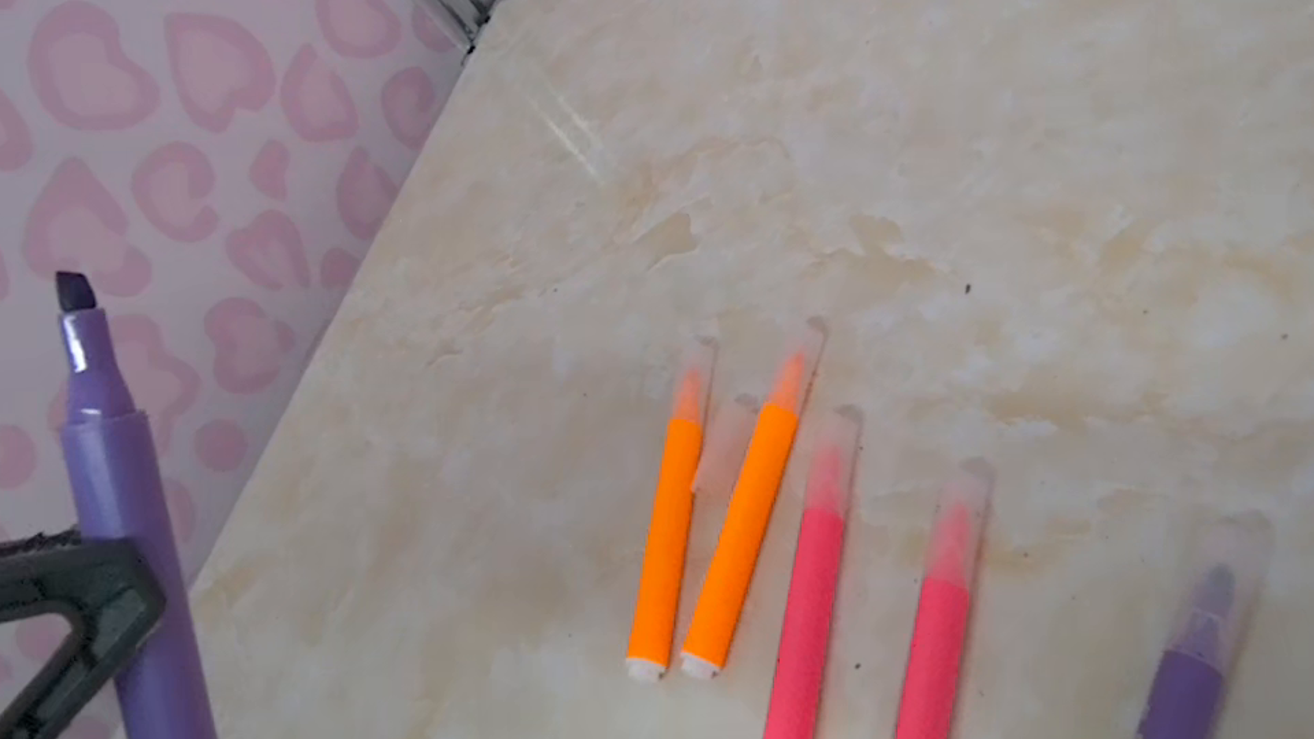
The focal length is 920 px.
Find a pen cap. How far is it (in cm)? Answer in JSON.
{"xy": [1237, 538], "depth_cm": 25.8}
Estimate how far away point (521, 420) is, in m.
0.45
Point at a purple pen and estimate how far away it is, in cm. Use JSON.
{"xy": [114, 475], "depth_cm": 17.5}
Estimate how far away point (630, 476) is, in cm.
39.4
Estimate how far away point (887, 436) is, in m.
0.34
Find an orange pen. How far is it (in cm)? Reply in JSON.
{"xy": [754, 498], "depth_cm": 34.0}
